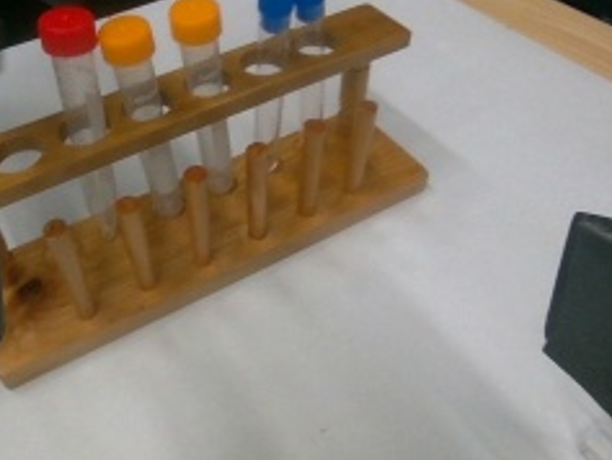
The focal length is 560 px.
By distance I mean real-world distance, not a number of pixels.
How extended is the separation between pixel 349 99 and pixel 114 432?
8.11 inches

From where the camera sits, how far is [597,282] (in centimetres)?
8.3

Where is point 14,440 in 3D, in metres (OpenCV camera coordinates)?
(-0.122, 0.089, 0.223)

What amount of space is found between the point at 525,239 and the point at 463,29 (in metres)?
0.21

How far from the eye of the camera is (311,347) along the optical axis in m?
0.26

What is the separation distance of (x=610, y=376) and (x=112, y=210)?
0.23 meters

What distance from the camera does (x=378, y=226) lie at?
1.027 ft

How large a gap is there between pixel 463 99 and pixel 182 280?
232mm

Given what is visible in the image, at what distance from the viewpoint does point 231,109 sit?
244mm

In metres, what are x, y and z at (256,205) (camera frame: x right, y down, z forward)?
(-0.024, -0.012, 0.264)

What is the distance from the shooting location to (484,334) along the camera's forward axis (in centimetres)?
27.3

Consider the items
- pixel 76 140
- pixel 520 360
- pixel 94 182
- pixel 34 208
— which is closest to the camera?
pixel 76 140

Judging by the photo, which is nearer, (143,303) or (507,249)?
(143,303)

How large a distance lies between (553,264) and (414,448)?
12.4 cm

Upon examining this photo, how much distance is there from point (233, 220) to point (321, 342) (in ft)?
0.25

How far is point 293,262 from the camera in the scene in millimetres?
293

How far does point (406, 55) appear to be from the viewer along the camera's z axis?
0.42m

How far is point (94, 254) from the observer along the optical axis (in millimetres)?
270

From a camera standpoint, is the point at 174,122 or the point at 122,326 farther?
the point at 122,326

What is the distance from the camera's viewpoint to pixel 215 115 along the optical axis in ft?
0.79

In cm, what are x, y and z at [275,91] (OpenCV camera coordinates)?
(-1.5, -6.3, 25.5)

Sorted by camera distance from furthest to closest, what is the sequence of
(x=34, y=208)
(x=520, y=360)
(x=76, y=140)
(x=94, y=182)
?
(x=34, y=208), (x=520, y=360), (x=94, y=182), (x=76, y=140)

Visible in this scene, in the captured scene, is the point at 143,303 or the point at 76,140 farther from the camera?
the point at 143,303
